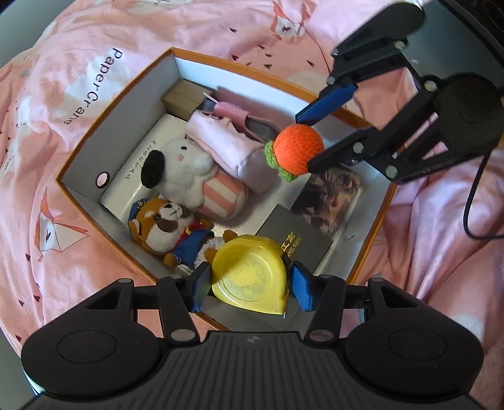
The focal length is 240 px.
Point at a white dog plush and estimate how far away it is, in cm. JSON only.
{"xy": [185, 170], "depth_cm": 22.6}
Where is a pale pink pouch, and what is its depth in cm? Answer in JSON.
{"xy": [226, 145], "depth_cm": 21.6}
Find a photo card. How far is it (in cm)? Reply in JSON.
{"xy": [334, 196], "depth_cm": 26.4}
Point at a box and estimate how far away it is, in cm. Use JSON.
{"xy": [138, 85], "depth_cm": 23.0}
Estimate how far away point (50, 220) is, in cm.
24.4
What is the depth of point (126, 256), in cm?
16.3
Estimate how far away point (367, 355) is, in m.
0.05
